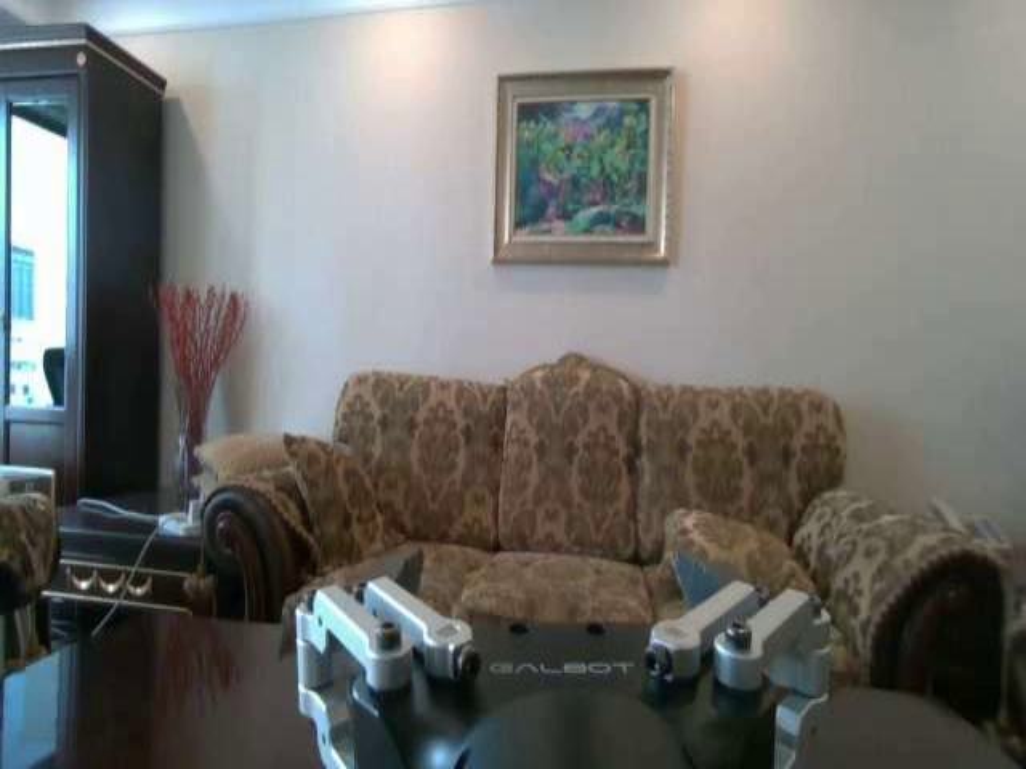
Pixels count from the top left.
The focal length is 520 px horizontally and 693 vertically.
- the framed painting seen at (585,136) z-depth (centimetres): 233
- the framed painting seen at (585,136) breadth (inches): 30
